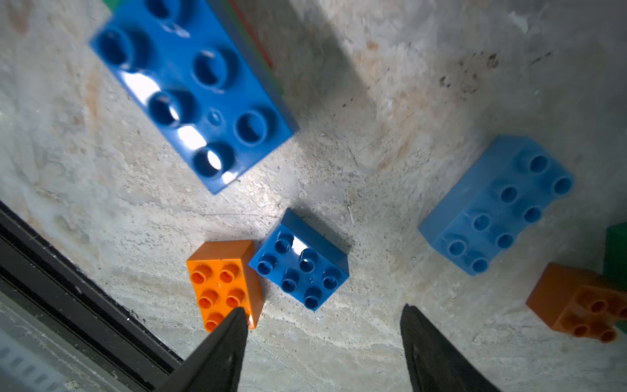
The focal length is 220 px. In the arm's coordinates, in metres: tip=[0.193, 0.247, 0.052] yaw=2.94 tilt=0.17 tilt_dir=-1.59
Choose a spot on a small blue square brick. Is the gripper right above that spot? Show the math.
Small blue square brick: pixel (300, 268)
Going straight down, the gripper lands at: (320, 274)
Error right in the image ≈ -0.010 m
Error up in the image ≈ 0.006 m
Image right, in the arm's axes = (cos(yaw), sin(yaw)) = (cos(2.94), sin(2.94)) = (-0.980, 0.200)
Image up, in the arm's axes = (-sin(yaw), cos(yaw)) = (-0.200, -0.980)
Move = error right × image right + error up × image up = -0.010 × (-0.980, 0.200) + 0.006 × (-0.200, -0.980) = (0.009, -0.008) m
Goal = tip + move = (0.193, 0.247) + (0.009, -0.008) = (0.202, 0.239) m
Length of the move = √(0.009² + (-0.008)²) = 0.012 m
Lined up (within 0.02 m)? 0.012 < 0.02, so yes
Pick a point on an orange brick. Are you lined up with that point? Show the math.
Orange brick: pixel (226, 282)
Going straight down, the gripper lands at: (320, 274)
Error right in the image ≈ -0.052 m
Error up in the image ≈ -0.004 m
Image right, in the arm's axes = (cos(yaw), sin(yaw)) = (cos(2.94), sin(2.94)) = (-0.980, 0.200)
Image up, in the arm's axes = (-sin(yaw), cos(yaw)) = (-0.200, -0.980)
Move = error right × image right + error up × image up = -0.052 × (-0.980, 0.200) + (-0.004) × (-0.200, -0.980) = (0.052, -0.006) m
Goal = tip + move = (0.193, 0.247) + (0.052, -0.006) = (0.245, 0.241) m
Length of the move = √(0.052² + (-0.006)²) = 0.052 m
Lined up (within 0.02 m)? 0.052 ≥ 0.02, so no
